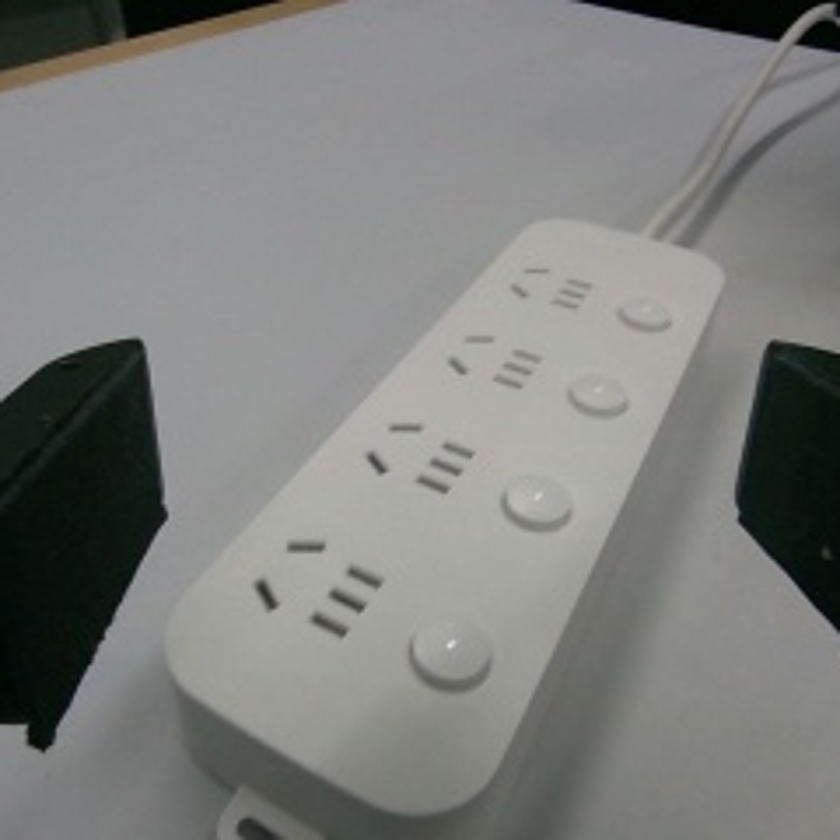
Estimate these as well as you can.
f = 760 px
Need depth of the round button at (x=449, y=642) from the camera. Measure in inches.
roughly 5.7 in

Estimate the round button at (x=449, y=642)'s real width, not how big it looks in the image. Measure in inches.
roughly 0.6 in

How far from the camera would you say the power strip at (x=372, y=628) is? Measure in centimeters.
roughly 14.6 cm

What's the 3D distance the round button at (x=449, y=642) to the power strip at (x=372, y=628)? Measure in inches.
roughly 0.6 in

